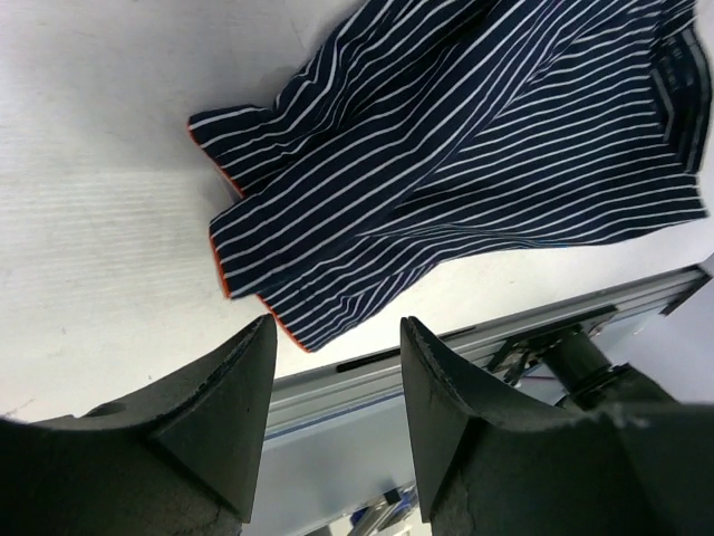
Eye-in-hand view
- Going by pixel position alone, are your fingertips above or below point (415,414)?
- In the image, the fingertips are above point (415,414).
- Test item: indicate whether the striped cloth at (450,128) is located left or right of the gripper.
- To bring the tool in line with the striped cloth at (450,128), nudge it right.
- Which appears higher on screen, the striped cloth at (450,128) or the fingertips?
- In the camera image, the striped cloth at (450,128) appears higher than the fingertips.
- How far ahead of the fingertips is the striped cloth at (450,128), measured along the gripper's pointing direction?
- Counting only the direction the gripper points, the striped cloth at (450,128) is ahead of the jaw tips by 7.2 cm.
